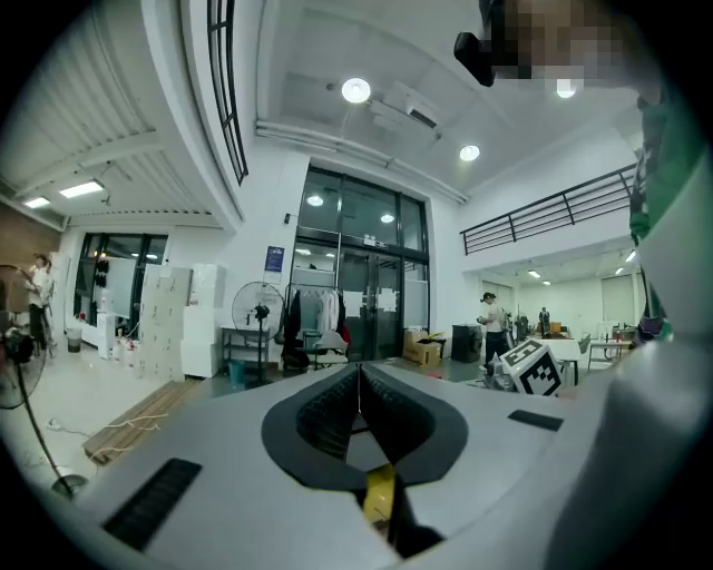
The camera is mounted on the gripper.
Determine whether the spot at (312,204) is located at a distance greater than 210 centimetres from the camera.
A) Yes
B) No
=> A
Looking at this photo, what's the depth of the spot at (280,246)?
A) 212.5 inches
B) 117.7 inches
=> B
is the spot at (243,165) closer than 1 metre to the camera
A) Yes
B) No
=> B
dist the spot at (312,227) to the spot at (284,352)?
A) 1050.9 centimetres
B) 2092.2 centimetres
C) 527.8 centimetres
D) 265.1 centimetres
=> D
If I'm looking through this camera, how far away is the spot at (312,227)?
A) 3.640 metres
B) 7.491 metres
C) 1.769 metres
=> A
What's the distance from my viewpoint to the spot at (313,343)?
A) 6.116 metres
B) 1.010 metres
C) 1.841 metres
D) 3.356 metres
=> D
